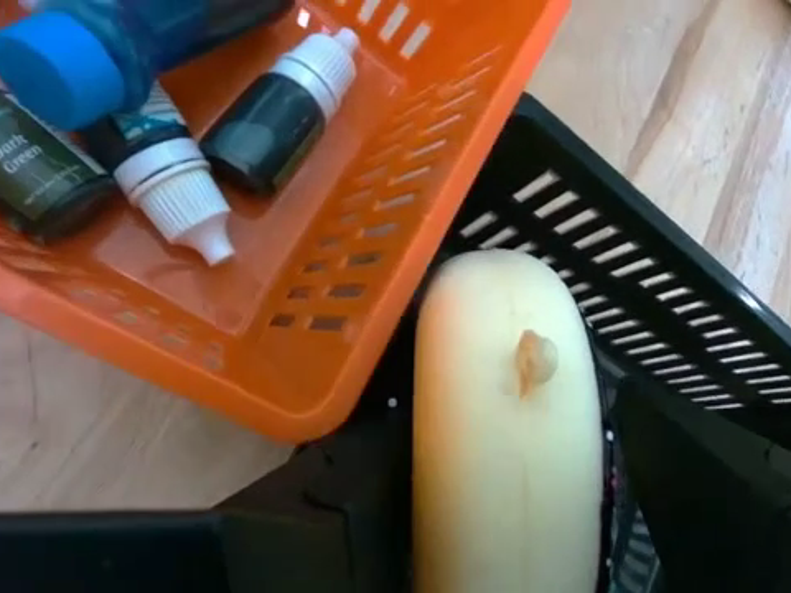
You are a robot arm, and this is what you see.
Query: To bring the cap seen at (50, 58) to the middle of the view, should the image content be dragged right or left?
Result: right
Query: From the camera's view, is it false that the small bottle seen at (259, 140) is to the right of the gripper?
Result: yes
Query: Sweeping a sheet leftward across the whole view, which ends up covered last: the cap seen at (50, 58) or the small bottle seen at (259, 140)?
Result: the cap
